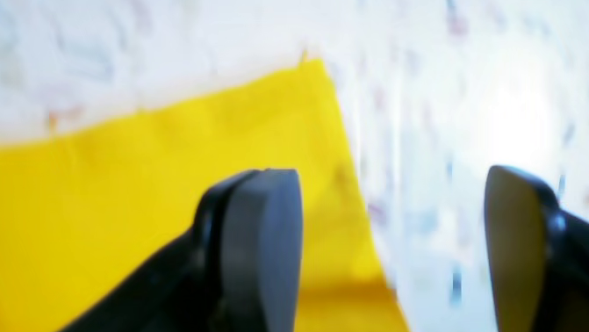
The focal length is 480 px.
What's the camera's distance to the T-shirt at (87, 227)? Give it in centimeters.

25.2 cm or so.

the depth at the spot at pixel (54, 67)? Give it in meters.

Roughly 0.276 m.

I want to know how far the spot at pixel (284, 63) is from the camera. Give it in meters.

0.269 m from the camera.

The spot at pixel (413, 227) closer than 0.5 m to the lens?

yes

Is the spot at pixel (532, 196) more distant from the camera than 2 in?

yes

